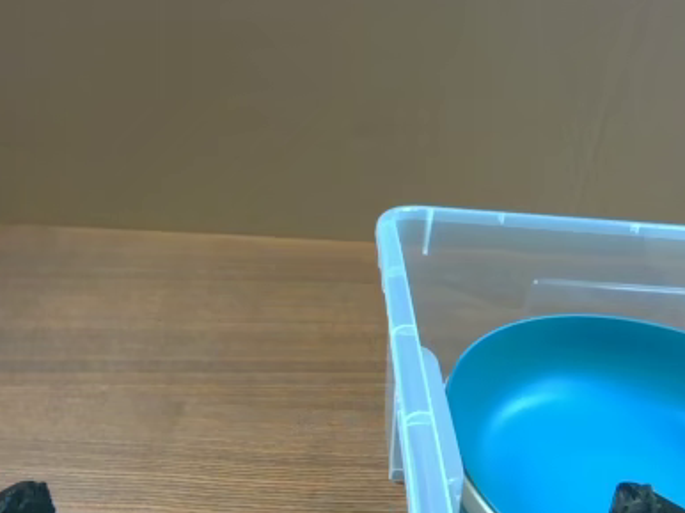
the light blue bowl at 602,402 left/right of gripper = right
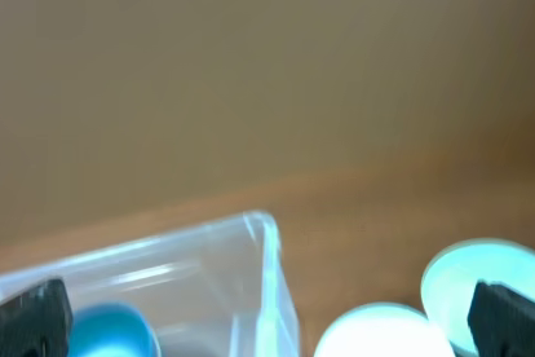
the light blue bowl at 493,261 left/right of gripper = right
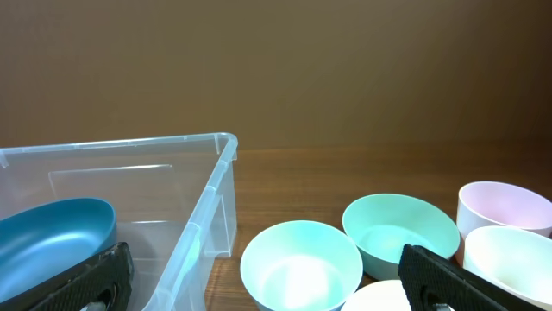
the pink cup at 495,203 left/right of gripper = right
